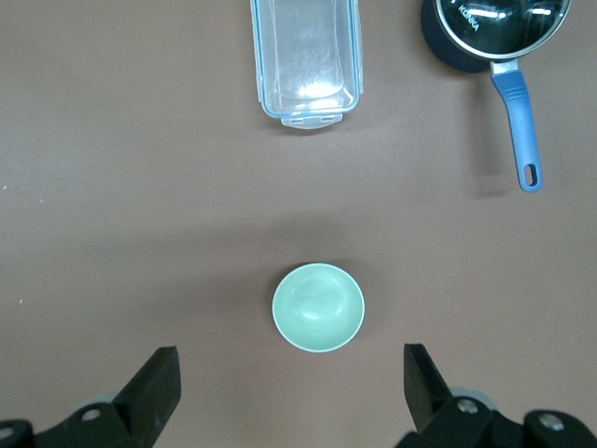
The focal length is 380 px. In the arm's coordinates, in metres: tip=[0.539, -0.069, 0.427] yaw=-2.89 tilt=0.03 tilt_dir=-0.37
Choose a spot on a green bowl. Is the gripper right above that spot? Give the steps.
Green bowl: at (318, 299)
Going straight down, the gripper lands at: (314, 224)
Gap right in the image ≈ 0.005 m
Gap up in the image ≈ -0.119 m
Image right, in the arm's axes = (cos(yaw), sin(yaw)) = (cos(-2.89), sin(-2.89)) = (-0.969, -0.249)
Image up, in the arm's axes = (-sin(yaw), cos(yaw)) = (0.249, -0.969)
Move = gap right · image right + gap up · image up = 0.005 · (-0.969, -0.249) + (-0.119) · (0.249, -0.969) = (-0.034, 0.114) m
New position = tip + move = (0.539, -0.069) + (-0.034, 0.114) = (0.505, 0.045) m
Distance to move = √((-0.034)² + 0.114²) = 0.119 m
Lined up (within 0.02 m)? 0.119 ≥ 0.02, so no
